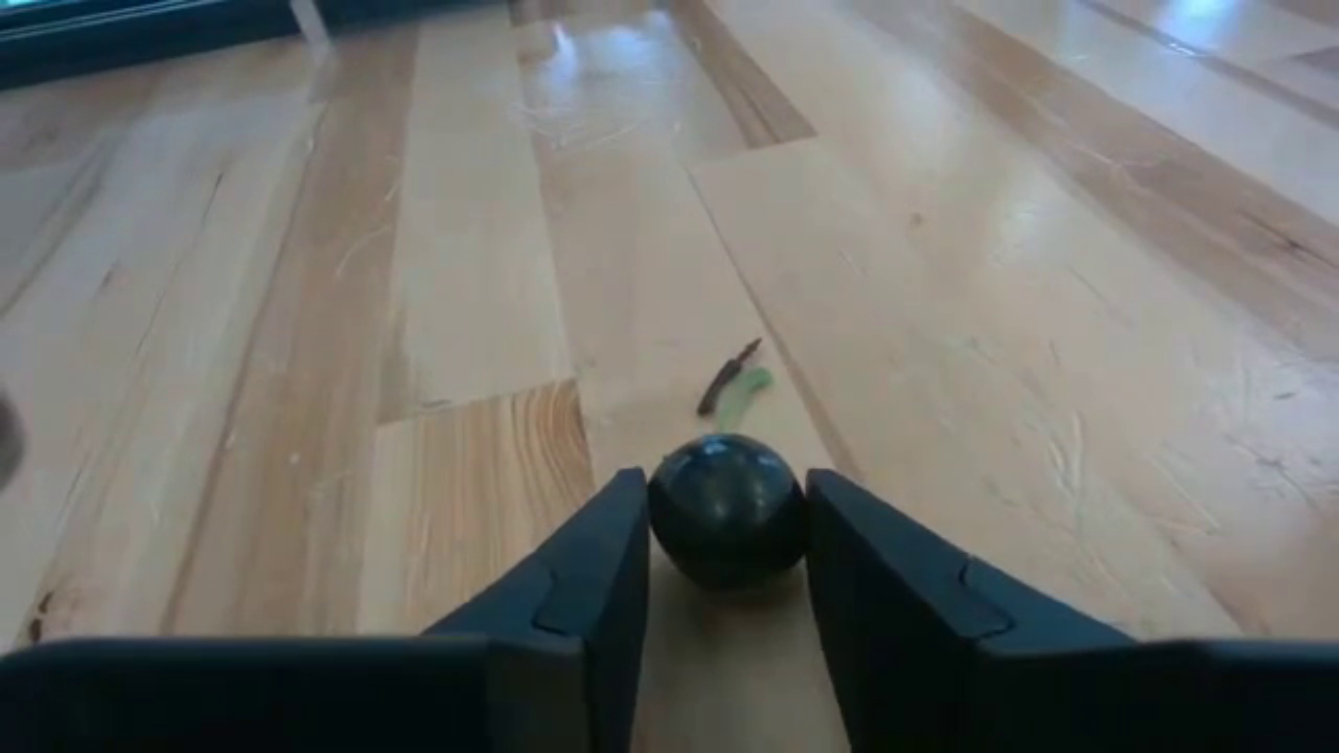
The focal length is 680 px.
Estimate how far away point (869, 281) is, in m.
0.158
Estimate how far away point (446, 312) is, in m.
0.168
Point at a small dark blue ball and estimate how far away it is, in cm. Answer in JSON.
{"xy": [727, 494], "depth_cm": 10.1}
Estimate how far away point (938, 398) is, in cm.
13.2
